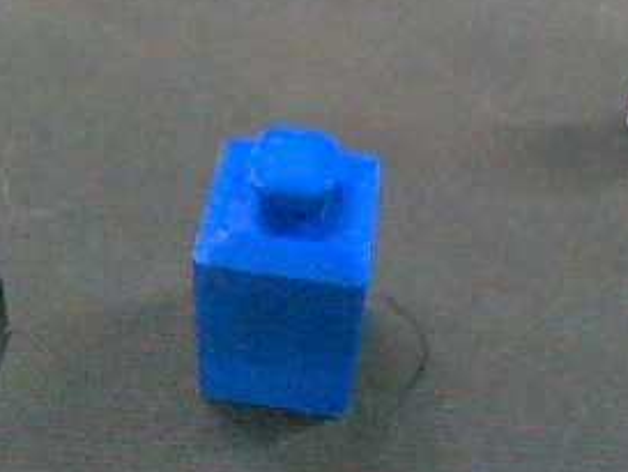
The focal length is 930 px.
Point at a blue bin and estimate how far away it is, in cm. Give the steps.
Location: (284, 242)
Edges: (193, 254), (368, 281)
Size in pixels = √((368 - 193)² + (281 - 254)²) = 177 px
Real size ≈ 4.5 cm
Distance from the camera = focal length × real size / size in pixels = 930 × 4.5 / 177 = 23.6 cm
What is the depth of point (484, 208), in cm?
35.1
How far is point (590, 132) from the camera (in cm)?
38.6
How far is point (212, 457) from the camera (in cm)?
27.1
